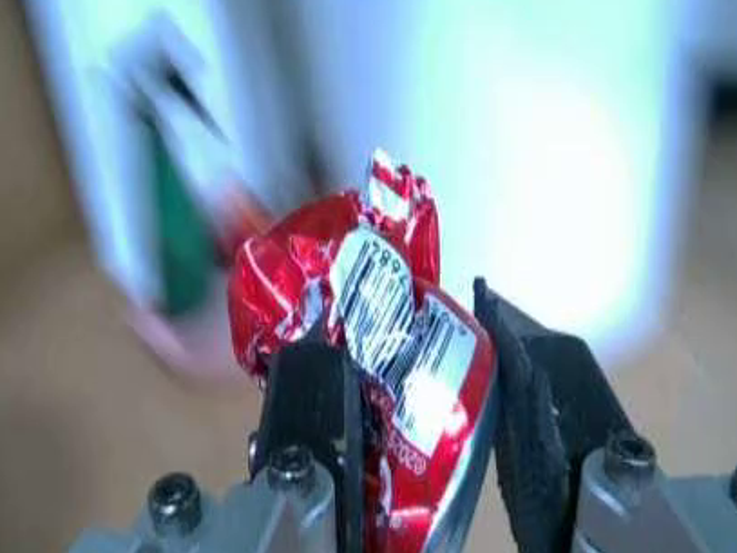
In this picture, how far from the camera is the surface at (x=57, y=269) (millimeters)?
About 748 mm from the camera.
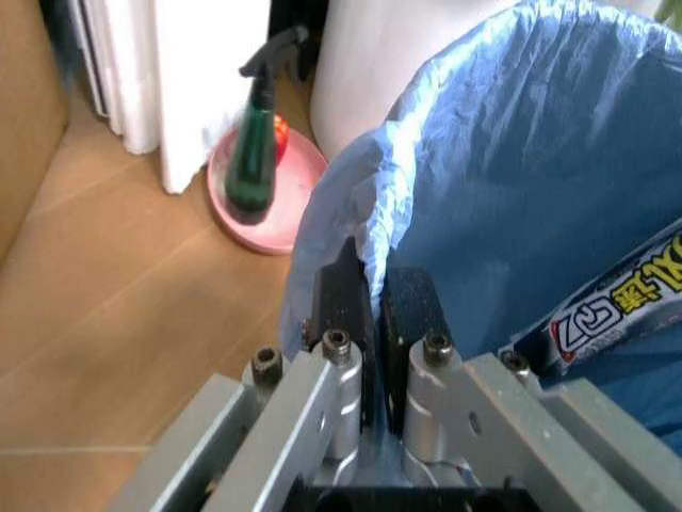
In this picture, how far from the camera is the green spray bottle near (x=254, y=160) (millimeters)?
About 482 mm from the camera.
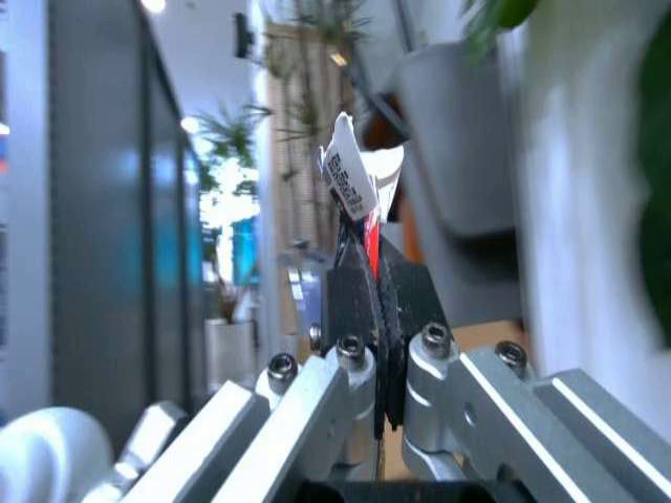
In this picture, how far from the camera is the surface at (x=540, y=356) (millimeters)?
About 606 mm from the camera.
